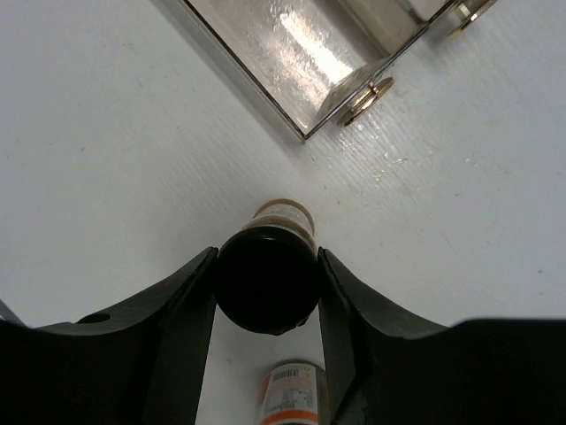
camera distance difference pixel (289, 171) vs pixel (470, 365) = 20.6 centimeters
distance camera to pixel (29, 225) = 25.6 centimeters
pixel (208, 396) rearward offset from pixel (386, 375) = 21.5 centimeters
